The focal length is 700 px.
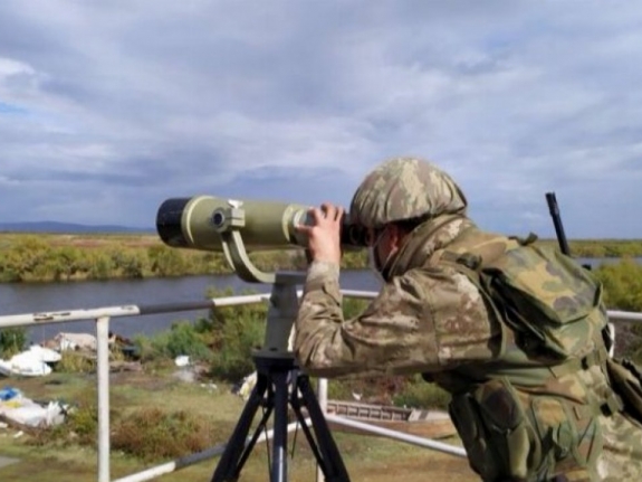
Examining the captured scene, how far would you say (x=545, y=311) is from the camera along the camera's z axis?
1.38 m

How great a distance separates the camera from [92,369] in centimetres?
1051

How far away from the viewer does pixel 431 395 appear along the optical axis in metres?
7.13

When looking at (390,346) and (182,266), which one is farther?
(182,266)

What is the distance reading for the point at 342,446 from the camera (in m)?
4.23

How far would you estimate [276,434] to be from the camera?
76.3 inches

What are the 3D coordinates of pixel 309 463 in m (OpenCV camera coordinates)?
(-0.06, 1.27, 3.96)

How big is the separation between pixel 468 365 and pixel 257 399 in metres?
0.79

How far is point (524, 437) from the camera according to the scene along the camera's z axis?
142 cm

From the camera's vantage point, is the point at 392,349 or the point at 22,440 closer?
the point at 392,349

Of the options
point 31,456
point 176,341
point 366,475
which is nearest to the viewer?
point 366,475

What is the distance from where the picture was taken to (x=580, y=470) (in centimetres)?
146

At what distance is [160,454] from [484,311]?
418 centimetres

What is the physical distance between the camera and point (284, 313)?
2052 mm

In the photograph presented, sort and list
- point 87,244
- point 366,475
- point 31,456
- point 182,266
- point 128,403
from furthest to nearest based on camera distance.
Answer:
point 87,244, point 182,266, point 128,403, point 31,456, point 366,475

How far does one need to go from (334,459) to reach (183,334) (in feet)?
37.2

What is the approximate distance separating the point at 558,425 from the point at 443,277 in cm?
39

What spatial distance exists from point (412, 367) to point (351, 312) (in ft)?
23.3

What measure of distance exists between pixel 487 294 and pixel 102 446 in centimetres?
122

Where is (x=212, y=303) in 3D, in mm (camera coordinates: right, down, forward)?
(-368, 213, 2368)

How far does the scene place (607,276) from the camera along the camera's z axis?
1513cm

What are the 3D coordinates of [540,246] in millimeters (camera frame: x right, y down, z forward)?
(505, 13, 1593)

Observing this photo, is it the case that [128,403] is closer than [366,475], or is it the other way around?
[366,475]
